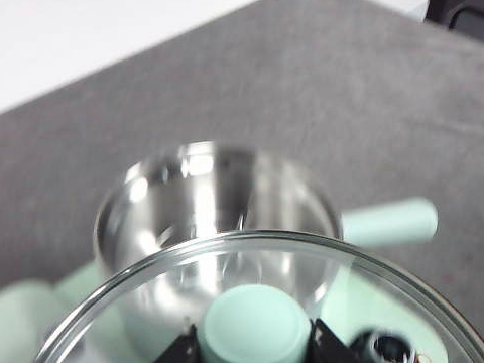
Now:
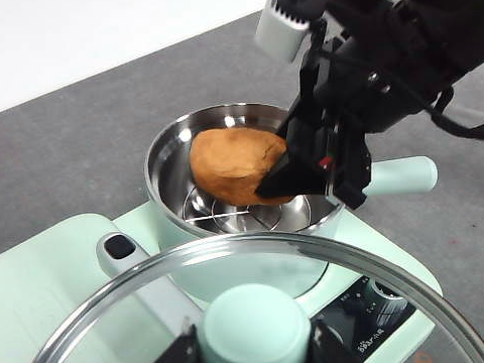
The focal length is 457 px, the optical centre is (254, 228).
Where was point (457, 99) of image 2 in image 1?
[438, 110]
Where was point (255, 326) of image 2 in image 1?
moved
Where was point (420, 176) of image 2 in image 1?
[418, 223]
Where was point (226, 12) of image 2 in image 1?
[187, 19]
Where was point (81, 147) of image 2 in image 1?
[25, 183]
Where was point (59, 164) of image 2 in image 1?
[0, 206]
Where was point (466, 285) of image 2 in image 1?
hidden
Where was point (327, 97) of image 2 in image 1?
moved
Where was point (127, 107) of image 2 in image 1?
[79, 132]
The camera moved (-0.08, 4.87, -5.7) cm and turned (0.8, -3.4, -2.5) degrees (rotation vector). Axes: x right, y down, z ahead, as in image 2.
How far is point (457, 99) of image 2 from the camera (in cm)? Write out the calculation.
Match in image 1: (438, 110)
Lens distortion: small
Corrected for the turn = (438, 110) rotated by (-0.8, 3.4, 2.5) degrees = (475, 123)
Shift in y = 123 - 99 = 24 px
Pixels from centre = 123 - 228 = -105 px
Depth = (focal length * move down - pixels from centre * move ahead) / shift = (457 * 4.87 - (-105) * (-5.7)) / 24 = (2225.59 - 598.5) / 24 = 1627.09 / 24 = 67.8 cm
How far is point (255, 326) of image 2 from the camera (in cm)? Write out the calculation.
Match in image 1: it moved, so can't triangulate
Estimated depth ≈ 11.4 cm
